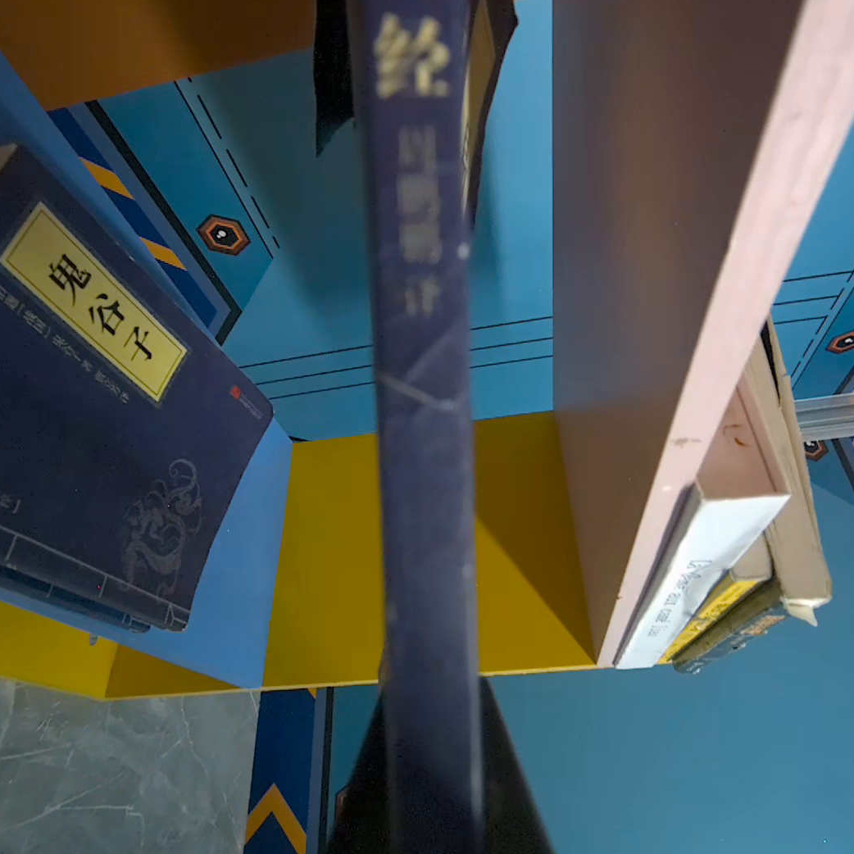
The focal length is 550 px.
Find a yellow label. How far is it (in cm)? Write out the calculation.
Position in the image: (43, 258)
Edges: (74, 329), (117, 282)
Span in pixels = √((117 − 74)² + (329 − 282)²) = 64 px
Actual span ≈ 2.7 cm
Depth = focal length × actual span / span in pixels = 550 × 2.7 / 64 = 23.2 cm
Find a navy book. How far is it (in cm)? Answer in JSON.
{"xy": [27, 429], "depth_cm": 21.0}
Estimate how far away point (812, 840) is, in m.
0.59
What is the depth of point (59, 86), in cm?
40.9
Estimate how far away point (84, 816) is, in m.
0.42
